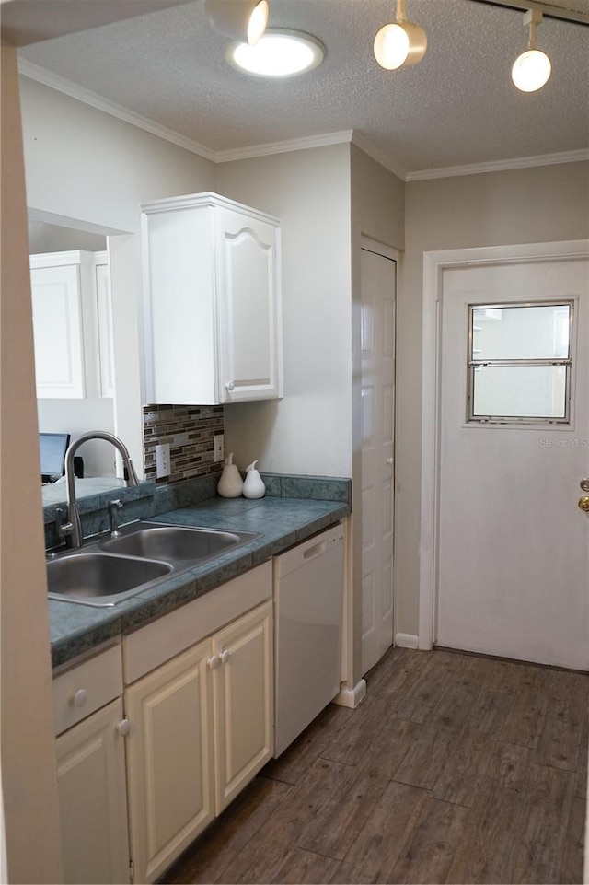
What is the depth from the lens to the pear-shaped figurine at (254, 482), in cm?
301.6
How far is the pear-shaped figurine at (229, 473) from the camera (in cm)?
306.5
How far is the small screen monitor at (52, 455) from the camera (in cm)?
364.5
